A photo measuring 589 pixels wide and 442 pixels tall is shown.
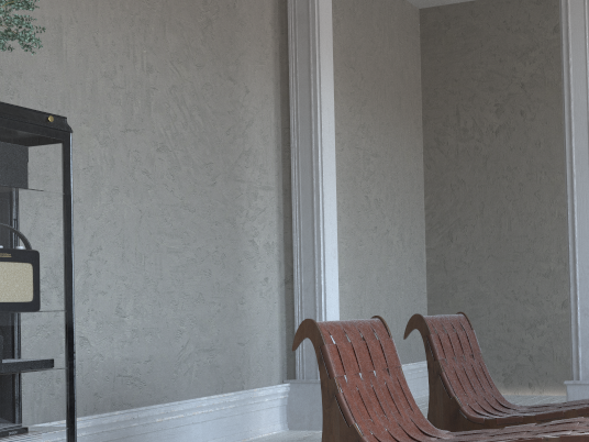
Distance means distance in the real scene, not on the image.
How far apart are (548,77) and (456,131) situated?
2.92 ft

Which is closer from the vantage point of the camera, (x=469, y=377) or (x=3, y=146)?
(x=3, y=146)

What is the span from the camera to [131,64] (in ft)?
16.5

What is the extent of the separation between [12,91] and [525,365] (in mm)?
4864

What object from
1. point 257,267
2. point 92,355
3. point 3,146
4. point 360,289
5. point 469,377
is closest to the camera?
point 3,146

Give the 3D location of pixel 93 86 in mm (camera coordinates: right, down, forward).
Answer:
(-925, -625, 4773)

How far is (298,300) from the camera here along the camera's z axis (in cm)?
609

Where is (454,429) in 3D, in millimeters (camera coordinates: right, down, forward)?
(599, 786, 3599)

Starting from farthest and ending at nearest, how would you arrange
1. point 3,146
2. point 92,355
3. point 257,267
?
1. point 257,267
2. point 92,355
3. point 3,146

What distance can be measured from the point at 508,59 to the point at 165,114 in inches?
148

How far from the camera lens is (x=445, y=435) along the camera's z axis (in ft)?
10.3

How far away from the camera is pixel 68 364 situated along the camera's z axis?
11.8 ft

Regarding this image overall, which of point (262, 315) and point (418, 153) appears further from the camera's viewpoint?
point (418, 153)

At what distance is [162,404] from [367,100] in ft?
10.8

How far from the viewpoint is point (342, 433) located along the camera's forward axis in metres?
2.88

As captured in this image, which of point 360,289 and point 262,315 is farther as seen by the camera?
point 360,289

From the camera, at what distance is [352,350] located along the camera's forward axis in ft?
10.1

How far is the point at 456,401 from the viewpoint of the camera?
142 inches

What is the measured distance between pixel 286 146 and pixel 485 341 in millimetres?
2742

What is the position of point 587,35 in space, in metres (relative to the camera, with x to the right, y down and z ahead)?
(1.62, -1.03, 5.30)

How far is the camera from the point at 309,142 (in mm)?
6132

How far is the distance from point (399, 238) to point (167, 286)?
9.93ft

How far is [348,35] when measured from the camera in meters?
7.19
